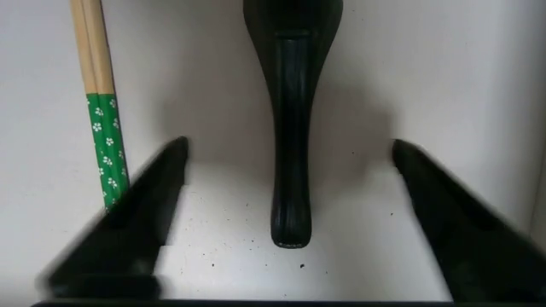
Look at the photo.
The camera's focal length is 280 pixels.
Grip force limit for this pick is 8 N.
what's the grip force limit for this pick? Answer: 8 N
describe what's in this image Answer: A black utensil with a long narrow handle lies on a white surface with a pair of green-patterned chopsticks to its left, and blurry dark gripper fingers show on both sides.
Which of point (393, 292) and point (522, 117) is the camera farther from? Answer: point (393, 292)
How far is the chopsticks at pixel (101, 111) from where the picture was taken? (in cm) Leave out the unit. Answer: 15.3
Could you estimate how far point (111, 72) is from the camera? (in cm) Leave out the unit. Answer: 15.3
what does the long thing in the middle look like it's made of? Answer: It looks like smooth, shiny black plastic.
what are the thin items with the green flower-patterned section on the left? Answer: They look like a pair of chopsticks.
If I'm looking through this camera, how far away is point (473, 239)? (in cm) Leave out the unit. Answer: 7.7
